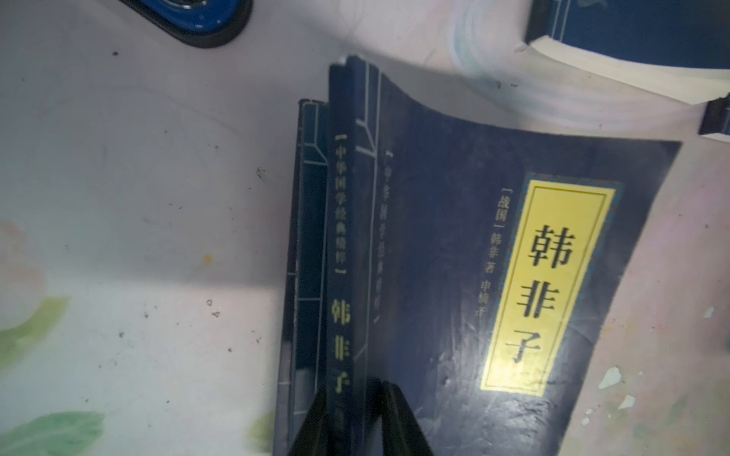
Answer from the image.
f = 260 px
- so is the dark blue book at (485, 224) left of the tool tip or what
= no
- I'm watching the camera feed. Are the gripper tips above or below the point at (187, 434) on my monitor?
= above
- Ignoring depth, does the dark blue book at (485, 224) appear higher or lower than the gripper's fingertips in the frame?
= higher
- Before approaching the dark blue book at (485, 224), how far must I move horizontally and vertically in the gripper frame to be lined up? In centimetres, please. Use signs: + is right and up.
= (5.1, 4.8)
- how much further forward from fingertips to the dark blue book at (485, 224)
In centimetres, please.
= 3.2
